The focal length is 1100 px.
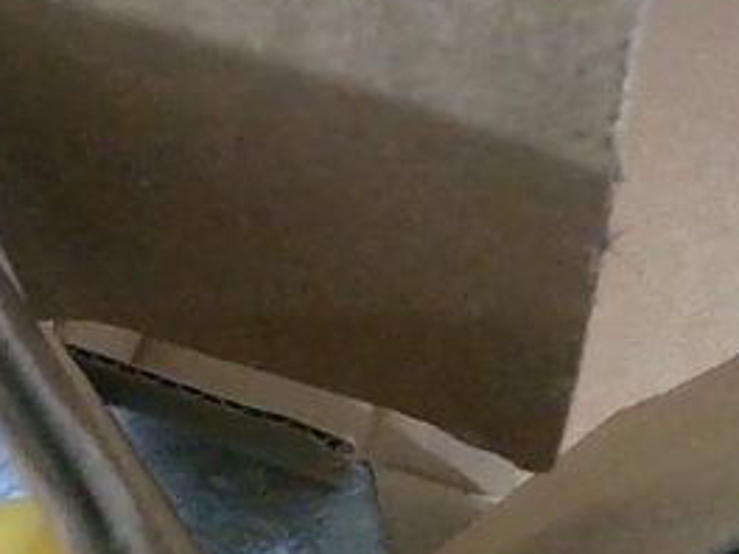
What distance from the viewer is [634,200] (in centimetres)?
22.1

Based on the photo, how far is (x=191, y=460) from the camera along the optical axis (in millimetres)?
203

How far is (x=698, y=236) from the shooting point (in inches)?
8.66

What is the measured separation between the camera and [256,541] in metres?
0.200

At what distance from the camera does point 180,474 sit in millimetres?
202

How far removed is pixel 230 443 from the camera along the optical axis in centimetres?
20.3
